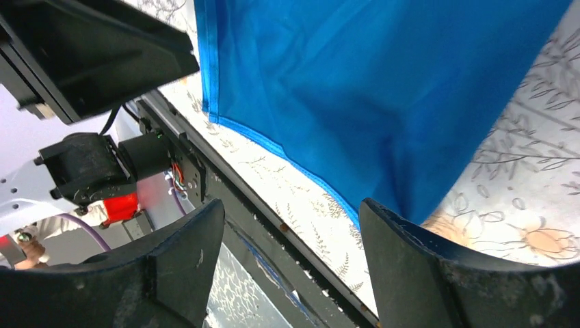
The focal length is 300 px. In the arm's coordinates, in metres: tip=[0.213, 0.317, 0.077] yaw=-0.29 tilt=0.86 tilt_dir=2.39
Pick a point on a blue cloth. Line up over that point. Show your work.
Blue cloth: pixel (365, 85)
Where the gripper would land: (365, 160)
Offset right in the image ≈ -0.007 m
Offset up in the image ≈ 0.046 m
Image right, in the arm's axes = (cos(yaw), sin(yaw)) = (cos(-0.29), sin(-0.29)) = (0.958, -0.286)
Image up, in the arm's axes = (-sin(yaw), cos(yaw)) = (0.286, 0.958)
Move = offset right × image right + offset up × image up = -0.007 × (0.958, -0.286) + 0.046 × (0.286, 0.958) = (0.006, 0.046) m
Goal = tip + move = (0.213, 0.317) + (0.006, 0.046) = (0.219, 0.363) m
Length of the move = √(0.006² + 0.046²) = 0.046 m
Lined up already (within 0.02 m)? 0.046 ≥ 0.02, so no
